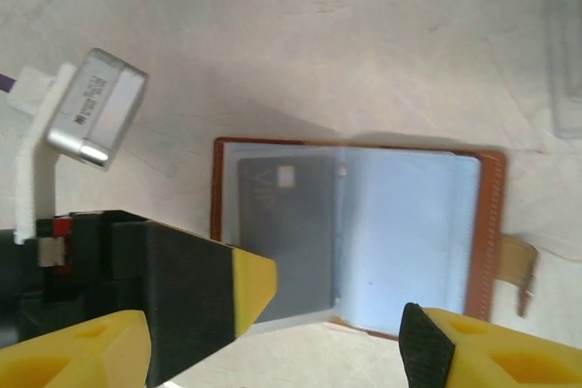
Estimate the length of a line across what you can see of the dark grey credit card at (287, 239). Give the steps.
Real span ≈ 9.2 cm
Endpoints: (286, 157), (288, 317)
Span in pixels = √((288 − 286)² + (317 − 157)²) = 160 px
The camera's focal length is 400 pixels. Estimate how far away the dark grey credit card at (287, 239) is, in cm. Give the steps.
Depth = focal length × real span / span in pixels = 400 × 9.2 / 160 = 23.0 cm
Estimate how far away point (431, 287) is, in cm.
20.2
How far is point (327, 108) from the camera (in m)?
0.22
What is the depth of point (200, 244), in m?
0.15
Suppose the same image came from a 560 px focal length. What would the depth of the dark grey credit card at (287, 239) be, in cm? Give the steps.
Depth = focal length × real span / span in pixels = 560 × 9.2 / 160 = 32.2 cm
